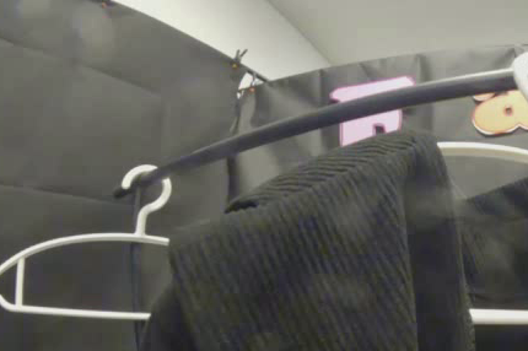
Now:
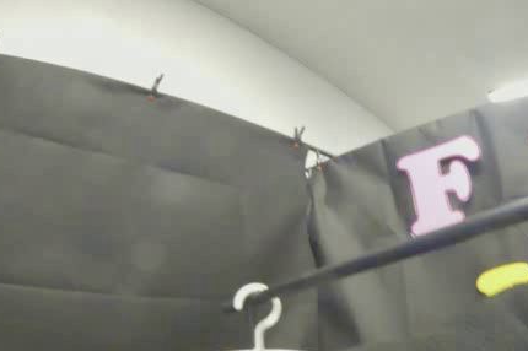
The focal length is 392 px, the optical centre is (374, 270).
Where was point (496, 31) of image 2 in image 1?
out of view
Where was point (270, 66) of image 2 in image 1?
out of view
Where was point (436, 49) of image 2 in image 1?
[402, 0]
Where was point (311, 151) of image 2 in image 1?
[248, 74]
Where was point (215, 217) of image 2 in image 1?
[133, 123]
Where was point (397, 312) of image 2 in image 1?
hidden
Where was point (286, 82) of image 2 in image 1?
[241, 7]
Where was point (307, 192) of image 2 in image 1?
[235, 110]
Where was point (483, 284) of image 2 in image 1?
hidden
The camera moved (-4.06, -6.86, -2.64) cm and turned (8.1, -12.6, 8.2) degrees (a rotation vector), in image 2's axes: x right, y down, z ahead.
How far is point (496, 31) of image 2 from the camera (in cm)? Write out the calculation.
Same point in image 1: out of view, so can't triangulate
Depth by eye: about 195.3 cm
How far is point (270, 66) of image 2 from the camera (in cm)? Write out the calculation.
Same point in image 1: out of view, so can't triangulate
Depth by eye: about 194.5 cm
